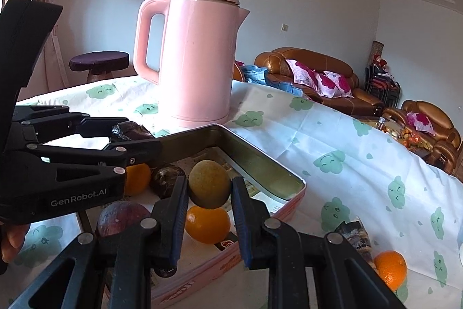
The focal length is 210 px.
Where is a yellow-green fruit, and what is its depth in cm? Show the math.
Location: (208, 177)
Endpoints: (188, 184), (230, 184)
Apparent size = 230 − 188 = 42 px
Real size ≈ 2.3 cm
Distance from the camera = focal length × real size / apparent size = 210 × 2.3 / 42 = 11.5 cm
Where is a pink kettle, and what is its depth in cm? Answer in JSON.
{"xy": [202, 23], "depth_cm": 29.1}
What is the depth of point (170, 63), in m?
0.336
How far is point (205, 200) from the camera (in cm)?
10.8
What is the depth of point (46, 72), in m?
1.623
